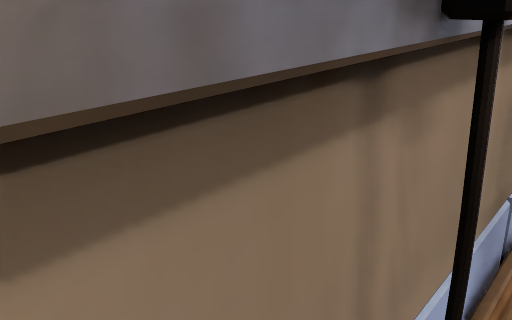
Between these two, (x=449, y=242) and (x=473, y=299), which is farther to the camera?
(x=473, y=299)

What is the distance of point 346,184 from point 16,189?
144 mm

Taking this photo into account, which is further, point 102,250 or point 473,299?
point 473,299

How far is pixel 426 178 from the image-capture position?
29.6 centimetres

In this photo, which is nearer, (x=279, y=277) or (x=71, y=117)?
(x=71, y=117)

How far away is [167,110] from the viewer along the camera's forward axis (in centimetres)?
12.2

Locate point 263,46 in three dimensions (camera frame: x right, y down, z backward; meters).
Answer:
(0.002, -0.023, -0.099)

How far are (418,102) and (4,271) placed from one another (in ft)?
0.72

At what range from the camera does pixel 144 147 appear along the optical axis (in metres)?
0.12

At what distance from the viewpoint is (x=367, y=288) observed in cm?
25.4

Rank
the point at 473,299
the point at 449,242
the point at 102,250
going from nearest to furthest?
the point at 102,250 → the point at 449,242 → the point at 473,299

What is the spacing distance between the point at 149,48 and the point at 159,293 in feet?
0.26

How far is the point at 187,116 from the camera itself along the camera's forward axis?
0.419ft

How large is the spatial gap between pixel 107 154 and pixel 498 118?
0.40m

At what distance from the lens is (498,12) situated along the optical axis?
161 mm

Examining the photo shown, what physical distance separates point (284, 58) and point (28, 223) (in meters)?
0.06

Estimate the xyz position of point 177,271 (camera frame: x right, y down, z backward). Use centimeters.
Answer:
(-2.2, 3.1, -13.6)

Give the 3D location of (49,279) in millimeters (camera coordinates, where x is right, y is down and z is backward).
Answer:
(-44, 26, -105)

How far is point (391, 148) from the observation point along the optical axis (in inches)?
9.56

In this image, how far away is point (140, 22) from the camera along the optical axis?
0.07 metres

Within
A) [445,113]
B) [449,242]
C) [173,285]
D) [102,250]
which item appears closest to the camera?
[102,250]

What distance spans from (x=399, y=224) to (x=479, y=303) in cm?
27.2

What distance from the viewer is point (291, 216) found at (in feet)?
0.59
